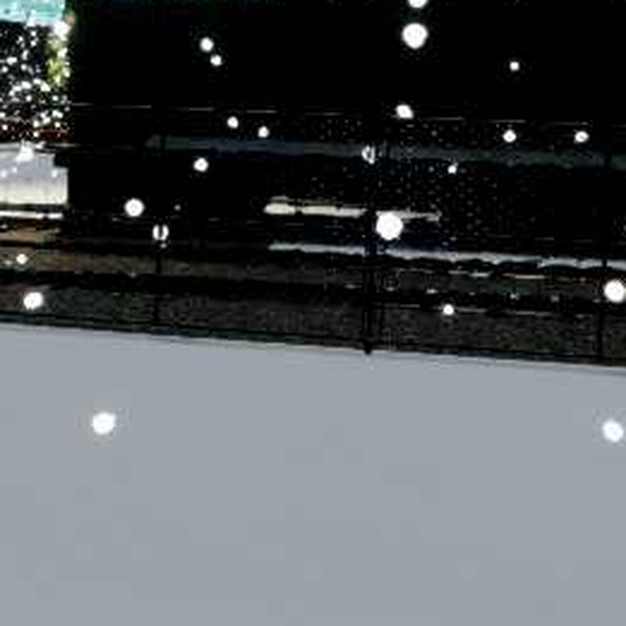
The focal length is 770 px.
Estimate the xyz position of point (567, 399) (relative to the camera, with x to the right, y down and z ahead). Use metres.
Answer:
(2.03, 0.65, 6.13)

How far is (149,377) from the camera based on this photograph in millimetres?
6687

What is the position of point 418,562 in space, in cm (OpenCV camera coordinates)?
(61, 129, 449)

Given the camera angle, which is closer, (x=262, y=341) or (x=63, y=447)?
(x=63, y=447)

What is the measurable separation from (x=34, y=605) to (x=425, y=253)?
8.60m

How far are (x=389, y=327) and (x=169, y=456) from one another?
2.56 metres

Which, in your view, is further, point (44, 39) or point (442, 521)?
point (44, 39)

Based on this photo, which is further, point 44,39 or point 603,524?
point 44,39

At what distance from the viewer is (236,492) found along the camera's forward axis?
506 centimetres

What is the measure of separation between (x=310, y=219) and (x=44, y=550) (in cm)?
1084

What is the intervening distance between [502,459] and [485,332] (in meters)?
2.67

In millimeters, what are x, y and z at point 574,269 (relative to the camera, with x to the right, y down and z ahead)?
(3455, -568, 9835)

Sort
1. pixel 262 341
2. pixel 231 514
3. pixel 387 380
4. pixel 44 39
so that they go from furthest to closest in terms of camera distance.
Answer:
pixel 44 39 → pixel 262 341 → pixel 387 380 → pixel 231 514

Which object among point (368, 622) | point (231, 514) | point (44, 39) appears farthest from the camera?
point (44, 39)

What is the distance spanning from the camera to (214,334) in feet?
25.6

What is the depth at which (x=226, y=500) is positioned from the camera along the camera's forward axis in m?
5.01

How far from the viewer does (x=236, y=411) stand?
5918mm

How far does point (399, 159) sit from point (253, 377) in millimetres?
6298

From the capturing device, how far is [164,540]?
4.81 metres

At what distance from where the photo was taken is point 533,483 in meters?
4.86

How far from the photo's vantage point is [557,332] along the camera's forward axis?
7.55 meters

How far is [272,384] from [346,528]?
1956 mm

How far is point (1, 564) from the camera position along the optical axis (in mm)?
4730
